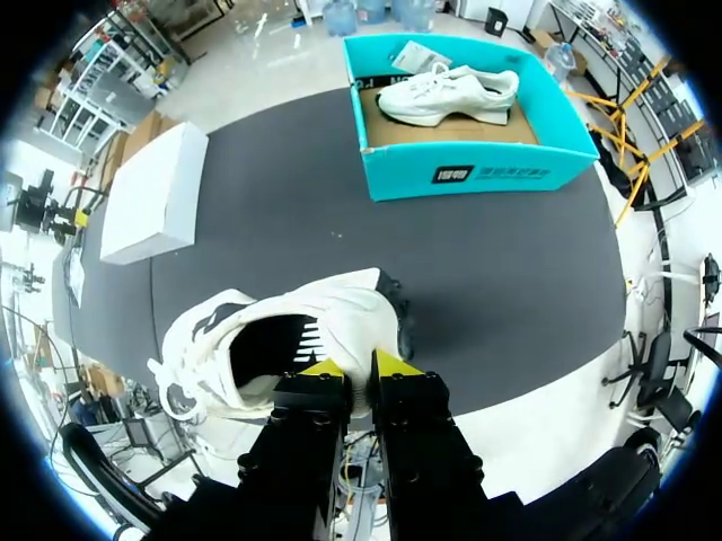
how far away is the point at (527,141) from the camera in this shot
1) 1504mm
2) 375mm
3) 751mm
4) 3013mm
2) 375mm
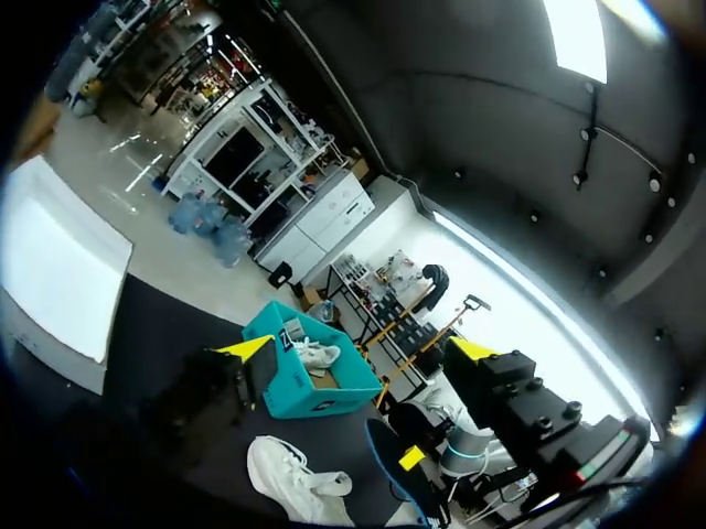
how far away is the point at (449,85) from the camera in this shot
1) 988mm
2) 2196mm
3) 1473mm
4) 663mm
2) 2196mm
